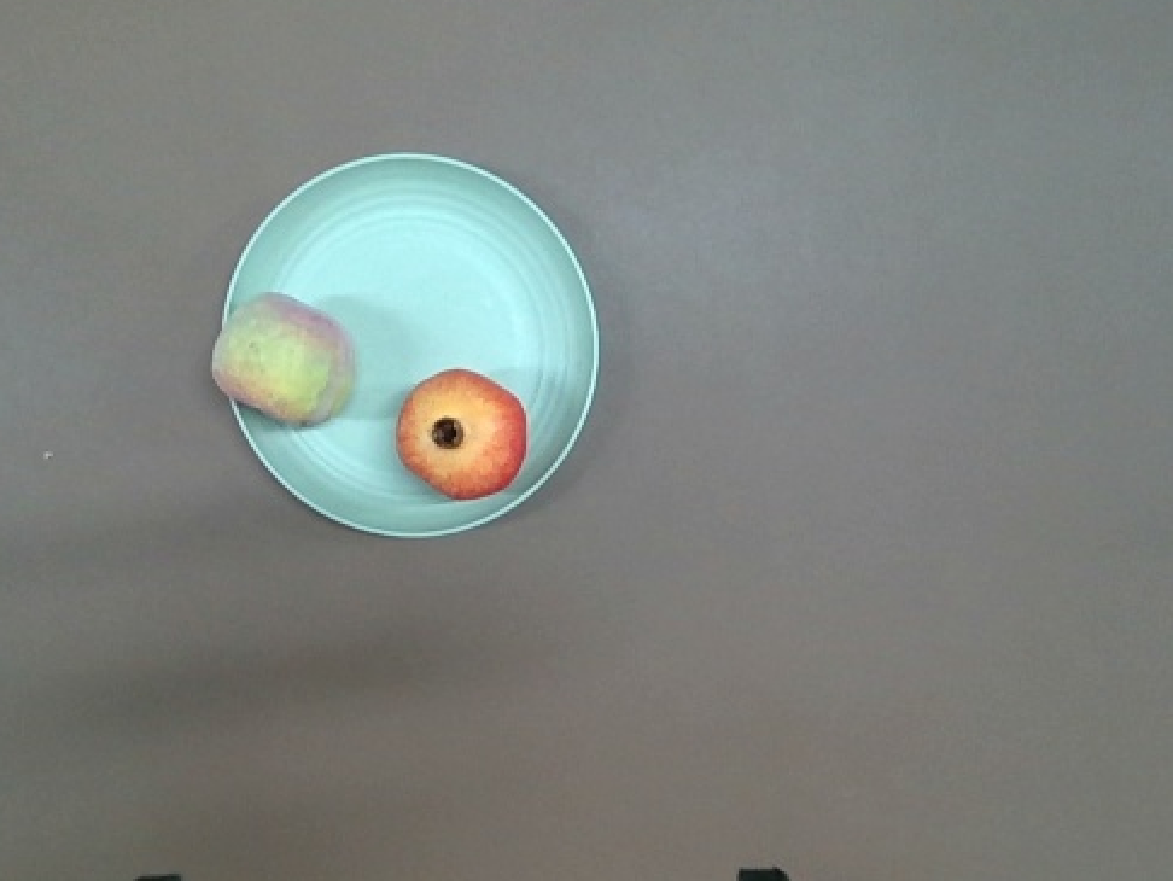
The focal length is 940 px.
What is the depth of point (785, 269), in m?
0.57
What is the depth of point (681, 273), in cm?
57.0
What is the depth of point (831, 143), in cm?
55.6
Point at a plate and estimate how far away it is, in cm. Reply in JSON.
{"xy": [440, 266], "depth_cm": 56.1}
